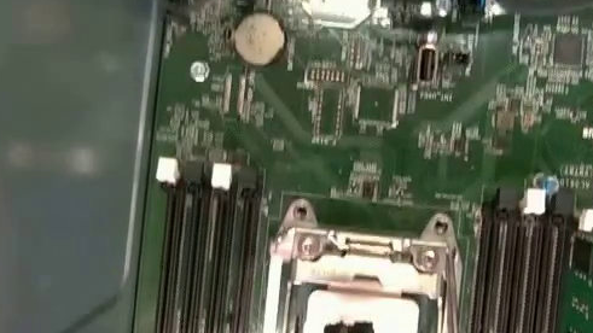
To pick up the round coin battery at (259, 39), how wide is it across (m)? 0.020
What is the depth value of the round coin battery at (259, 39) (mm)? 187
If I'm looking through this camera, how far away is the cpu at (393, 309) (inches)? 7.2
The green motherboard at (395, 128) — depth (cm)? 19.2
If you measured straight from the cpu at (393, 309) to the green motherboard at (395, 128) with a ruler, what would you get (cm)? 7.0
